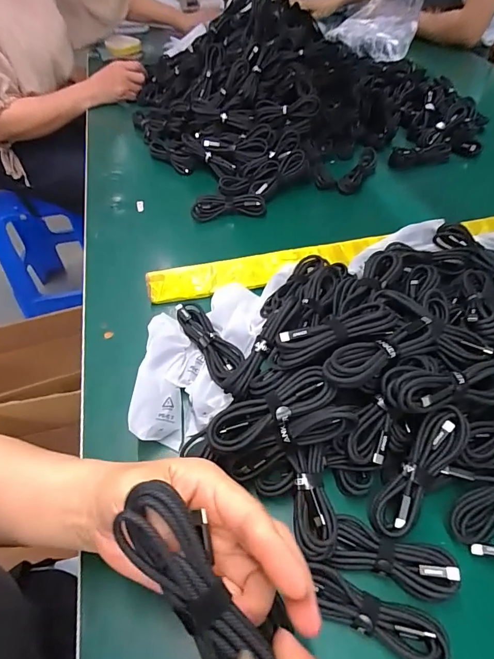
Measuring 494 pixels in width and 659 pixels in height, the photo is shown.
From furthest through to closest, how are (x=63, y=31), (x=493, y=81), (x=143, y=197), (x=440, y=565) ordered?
(x=493, y=81)
(x=63, y=31)
(x=143, y=197)
(x=440, y=565)

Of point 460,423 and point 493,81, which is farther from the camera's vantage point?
point 493,81

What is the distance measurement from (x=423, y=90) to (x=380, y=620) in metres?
0.918

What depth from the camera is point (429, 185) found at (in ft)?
2.296

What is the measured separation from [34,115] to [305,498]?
0.944 meters

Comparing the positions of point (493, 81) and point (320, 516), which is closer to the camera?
point (320, 516)

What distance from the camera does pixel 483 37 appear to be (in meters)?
1.113

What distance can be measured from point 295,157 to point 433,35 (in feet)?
2.829

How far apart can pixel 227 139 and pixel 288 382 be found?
1.743 feet

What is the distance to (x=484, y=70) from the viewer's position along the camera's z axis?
3.642ft

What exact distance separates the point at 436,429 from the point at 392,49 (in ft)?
3.342

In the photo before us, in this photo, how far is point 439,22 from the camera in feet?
3.635

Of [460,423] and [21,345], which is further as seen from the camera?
[21,345]

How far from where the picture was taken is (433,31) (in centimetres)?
112.0

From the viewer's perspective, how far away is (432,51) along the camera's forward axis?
1117 millimetres

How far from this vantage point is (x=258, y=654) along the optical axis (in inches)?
6.22

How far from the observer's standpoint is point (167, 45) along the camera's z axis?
1.144m

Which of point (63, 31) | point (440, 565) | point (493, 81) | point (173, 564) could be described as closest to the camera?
point (173, 564)

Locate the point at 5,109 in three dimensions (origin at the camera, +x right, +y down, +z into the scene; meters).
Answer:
(-0.495, -0.448, 0.818)

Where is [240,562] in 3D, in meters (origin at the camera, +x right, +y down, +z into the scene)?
(-0.003, 0.126, 0.208)

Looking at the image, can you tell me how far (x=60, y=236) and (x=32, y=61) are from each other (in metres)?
0.798

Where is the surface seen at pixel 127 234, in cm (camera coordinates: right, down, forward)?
(-18.8, -14.8, 62.3)

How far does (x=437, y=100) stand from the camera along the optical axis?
762mm
